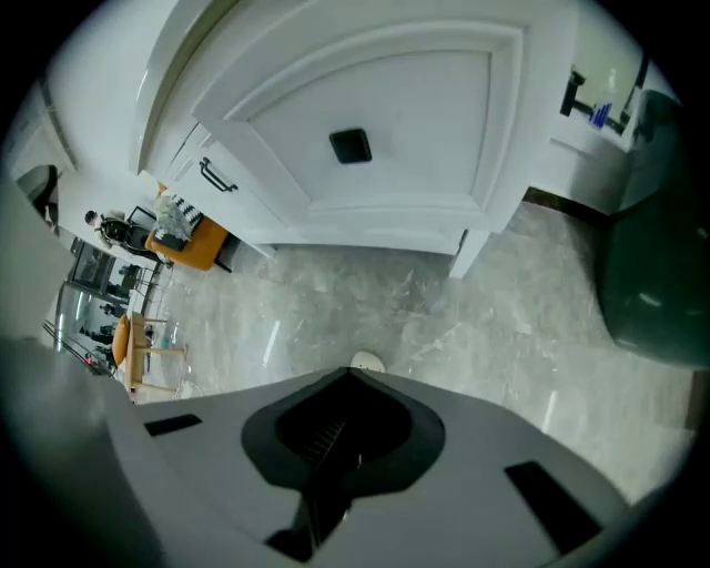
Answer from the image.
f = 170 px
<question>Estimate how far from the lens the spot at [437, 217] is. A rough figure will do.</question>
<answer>12 inches</answer>
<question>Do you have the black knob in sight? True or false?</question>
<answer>True</answer>
